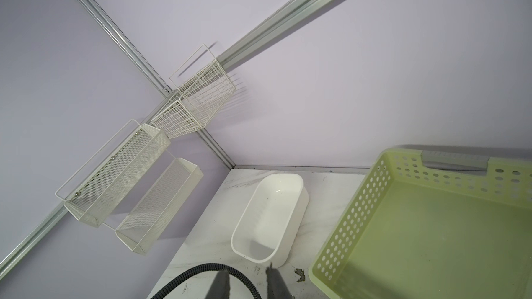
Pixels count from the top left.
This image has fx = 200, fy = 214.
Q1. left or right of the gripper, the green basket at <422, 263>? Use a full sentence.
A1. Horizontally, the green basket at <422, 263> is offset from the gripper to the right.

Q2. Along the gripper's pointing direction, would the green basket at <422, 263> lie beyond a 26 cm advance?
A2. no

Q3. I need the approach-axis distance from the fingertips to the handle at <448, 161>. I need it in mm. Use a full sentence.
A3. Only counting the approach direction, the handle at <448, 161> is forward of the fingertip plane by 234 mm.

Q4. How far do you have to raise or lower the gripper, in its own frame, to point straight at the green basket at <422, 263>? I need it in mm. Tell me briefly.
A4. Move the gripper 194 mm down.

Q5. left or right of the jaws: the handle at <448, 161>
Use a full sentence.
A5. Aligning the TCP with the handle at <448, 161> requires a shift to the right.

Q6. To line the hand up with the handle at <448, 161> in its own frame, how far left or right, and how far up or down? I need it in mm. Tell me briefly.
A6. Go 342 mm right and 55 mm down.

